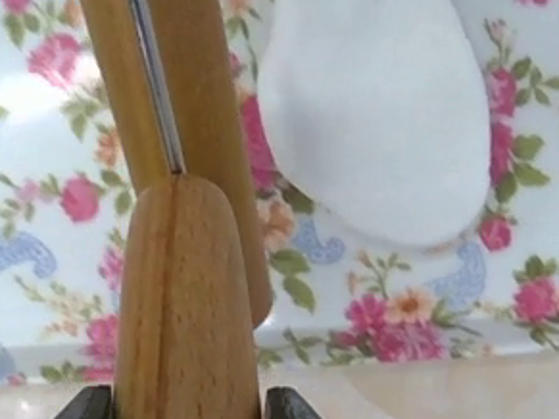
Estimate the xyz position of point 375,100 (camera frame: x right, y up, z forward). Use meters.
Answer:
(0.032, 0.036, 0.293)

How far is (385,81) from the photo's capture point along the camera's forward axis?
0.29 metres

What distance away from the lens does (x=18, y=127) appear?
0.30m

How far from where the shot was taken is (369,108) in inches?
11.52

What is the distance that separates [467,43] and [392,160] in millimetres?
47

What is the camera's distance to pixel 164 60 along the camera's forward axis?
168 mm

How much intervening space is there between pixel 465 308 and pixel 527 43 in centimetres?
9.9

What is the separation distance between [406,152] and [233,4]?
8.0 centimetres

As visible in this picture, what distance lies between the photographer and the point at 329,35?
0.29 m

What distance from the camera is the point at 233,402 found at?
12.7cm

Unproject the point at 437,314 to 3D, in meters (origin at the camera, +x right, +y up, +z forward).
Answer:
(0.059, -0.041, 0.321)

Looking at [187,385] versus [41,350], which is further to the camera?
[41,350]

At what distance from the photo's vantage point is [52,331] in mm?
308

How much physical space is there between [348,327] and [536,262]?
7.5cm

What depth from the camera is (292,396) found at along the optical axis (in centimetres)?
13.3

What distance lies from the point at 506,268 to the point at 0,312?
19.2 centimetres

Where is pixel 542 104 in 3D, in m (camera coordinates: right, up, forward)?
(0.095, 0.037, 0.315)

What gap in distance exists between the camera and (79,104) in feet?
0.98

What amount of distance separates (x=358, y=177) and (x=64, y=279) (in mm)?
114
